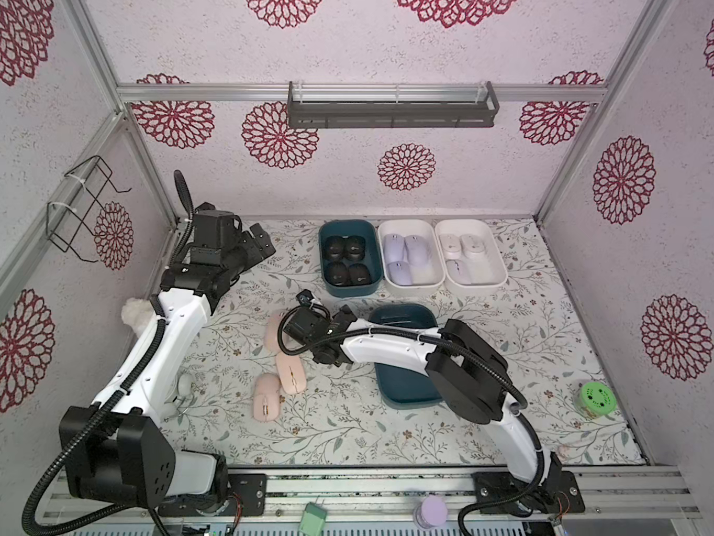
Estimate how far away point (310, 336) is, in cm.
73.4
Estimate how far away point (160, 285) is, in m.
0.549
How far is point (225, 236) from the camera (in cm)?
62.7
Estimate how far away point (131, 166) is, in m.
1.059
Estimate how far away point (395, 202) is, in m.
1.250
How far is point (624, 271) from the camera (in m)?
0.941
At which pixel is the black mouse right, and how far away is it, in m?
(332, 246), 1.130 m
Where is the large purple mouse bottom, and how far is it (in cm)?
(419, 248), 112.1 cm
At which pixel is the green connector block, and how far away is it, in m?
(314, 516), 0.711 m
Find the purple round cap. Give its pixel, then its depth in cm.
(430, 512), 65.8 cm
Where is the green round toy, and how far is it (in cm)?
(595, 398), 83.0 cm
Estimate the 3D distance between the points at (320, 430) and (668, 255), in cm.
81.9
